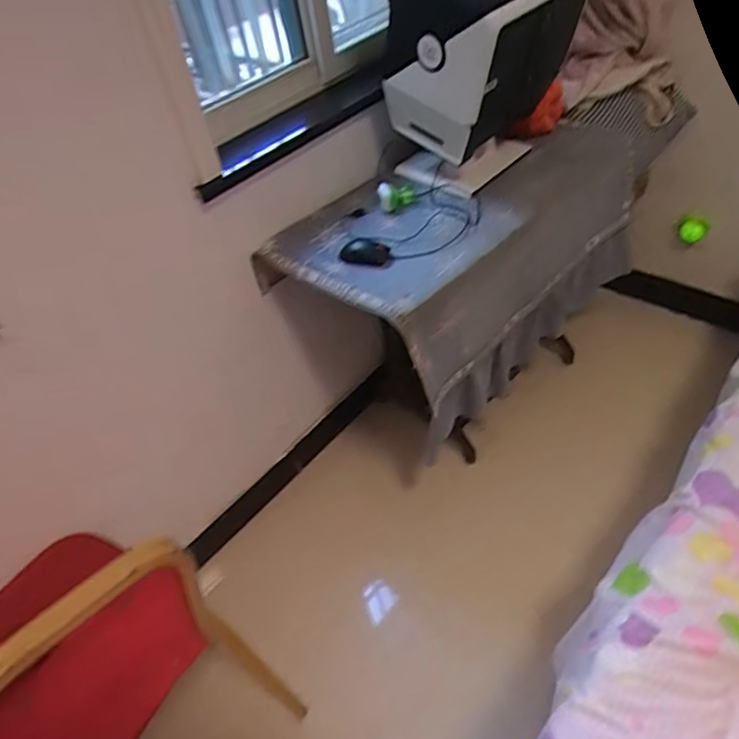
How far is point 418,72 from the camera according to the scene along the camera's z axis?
1.189 metres

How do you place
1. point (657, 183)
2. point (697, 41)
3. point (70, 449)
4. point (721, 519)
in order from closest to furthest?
point (721, 519), point (70, 449), point (697, 41), point (657, 183)

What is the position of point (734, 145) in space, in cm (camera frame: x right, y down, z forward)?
(106.6, -65.4, 171.4)

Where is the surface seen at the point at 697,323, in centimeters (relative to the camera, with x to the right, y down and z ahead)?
(105.9, -15.0, 189.9)

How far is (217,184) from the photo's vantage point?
1.171 metres

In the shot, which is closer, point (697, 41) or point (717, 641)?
point (717, 641)

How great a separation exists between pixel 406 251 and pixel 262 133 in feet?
1.455

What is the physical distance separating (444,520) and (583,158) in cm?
110.8

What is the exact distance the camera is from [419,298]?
45.73 inches

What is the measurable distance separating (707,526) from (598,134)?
3.232ft

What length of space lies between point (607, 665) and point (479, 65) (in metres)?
1.054

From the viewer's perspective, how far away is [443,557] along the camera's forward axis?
1.857 metres

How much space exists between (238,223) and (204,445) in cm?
64.3

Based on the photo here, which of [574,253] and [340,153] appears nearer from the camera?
[340,153]

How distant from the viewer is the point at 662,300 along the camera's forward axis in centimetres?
189.2

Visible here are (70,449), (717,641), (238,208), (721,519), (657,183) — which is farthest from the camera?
(657,183)

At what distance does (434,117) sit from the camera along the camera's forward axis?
1287 millimetres

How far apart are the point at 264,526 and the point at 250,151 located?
42.09 inches

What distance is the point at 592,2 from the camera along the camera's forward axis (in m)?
1.478

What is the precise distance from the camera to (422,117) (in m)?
1.307

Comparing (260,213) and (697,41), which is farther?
(697,41)

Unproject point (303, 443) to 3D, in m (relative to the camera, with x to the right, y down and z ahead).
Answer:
(-0.209, 0.233, 1.847)

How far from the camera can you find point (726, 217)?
6.038 ft
